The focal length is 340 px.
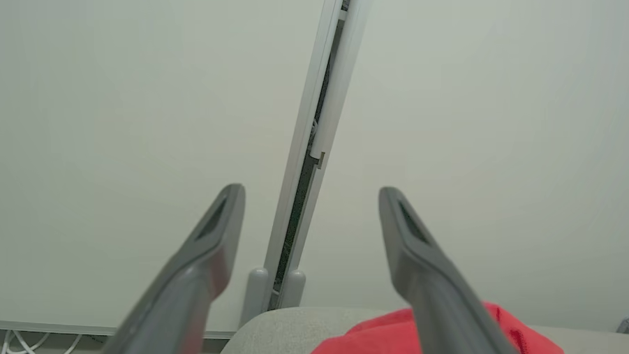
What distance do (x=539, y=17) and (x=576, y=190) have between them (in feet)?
1.40

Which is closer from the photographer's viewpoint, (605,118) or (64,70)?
(64,70)

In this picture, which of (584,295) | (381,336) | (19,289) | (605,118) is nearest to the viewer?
(381,336)

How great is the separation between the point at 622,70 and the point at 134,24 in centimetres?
96.4

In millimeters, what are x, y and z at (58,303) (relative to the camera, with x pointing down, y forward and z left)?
(236, 620, 477)

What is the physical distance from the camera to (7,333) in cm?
65.8

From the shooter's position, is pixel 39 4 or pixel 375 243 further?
pixel 375 243

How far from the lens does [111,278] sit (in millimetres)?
628

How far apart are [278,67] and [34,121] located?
0.39m

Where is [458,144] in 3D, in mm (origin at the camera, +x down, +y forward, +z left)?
(-66, 694, -293)

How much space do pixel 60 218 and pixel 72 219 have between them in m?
0.02

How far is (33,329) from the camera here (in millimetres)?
626

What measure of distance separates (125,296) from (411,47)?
0.71 meters

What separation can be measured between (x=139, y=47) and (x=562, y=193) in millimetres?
931

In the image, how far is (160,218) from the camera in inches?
24.14

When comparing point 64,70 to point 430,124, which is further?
point 430,124

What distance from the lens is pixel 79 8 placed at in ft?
1.60

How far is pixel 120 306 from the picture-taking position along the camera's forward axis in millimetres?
650

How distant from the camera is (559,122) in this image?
72.6 centimetres

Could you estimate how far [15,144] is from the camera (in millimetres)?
523

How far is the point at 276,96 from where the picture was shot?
0.59m

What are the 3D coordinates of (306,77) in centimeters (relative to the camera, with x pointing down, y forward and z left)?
(-17.2, 59.0, 1.5)

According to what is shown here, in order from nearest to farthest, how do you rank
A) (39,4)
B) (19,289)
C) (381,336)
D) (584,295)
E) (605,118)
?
(381,336) < (39,4) < (19,289) < (605,118) < (584,295)
